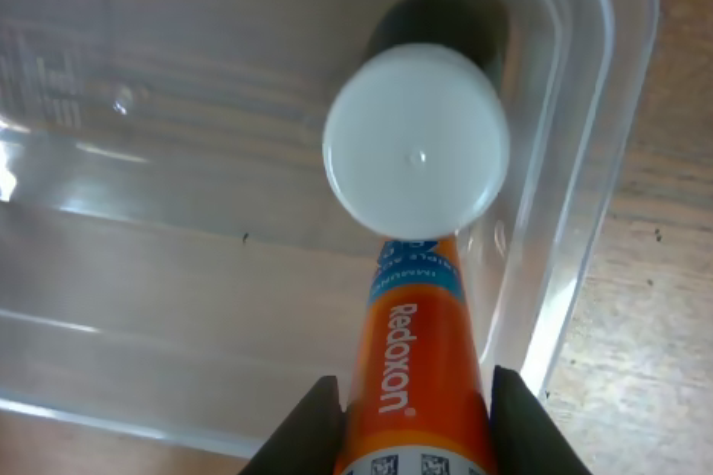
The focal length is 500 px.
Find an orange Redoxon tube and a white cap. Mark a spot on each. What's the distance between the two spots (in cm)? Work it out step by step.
Orange Redoxon tube: pixel (416, 452), depth ≈ 7.0 cm
White cap: pixel (416, 141), depth ≈ 7.5 cm
Difference across the image ≈ 4.5 cm
Depth difference = 7.5 - 7.0 = 0.5 cm
Straight-line distance = √(difference across the image² + depth difference²) = √(4.5² + 0.5²) = 4.5 cm
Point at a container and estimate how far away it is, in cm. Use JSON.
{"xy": [144, 254], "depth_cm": 22.9}
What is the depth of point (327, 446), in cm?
7.7
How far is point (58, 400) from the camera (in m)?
0.28
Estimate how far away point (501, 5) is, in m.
0.17
